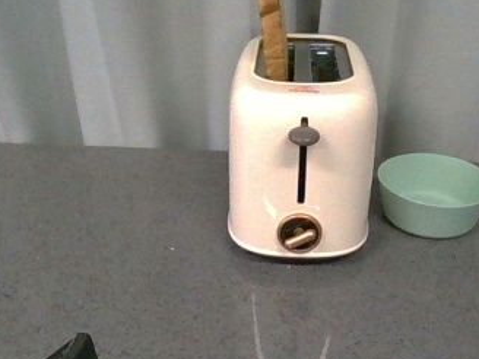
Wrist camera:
1. Dragging the mint-green bowl at x=430, y=206 to the left in the image: toward the centre or away from the centre?
toward the centre
2. Which side, right or left, should the arm veer to avoid clipping the mint-green bowl at x=430, y=206?
left
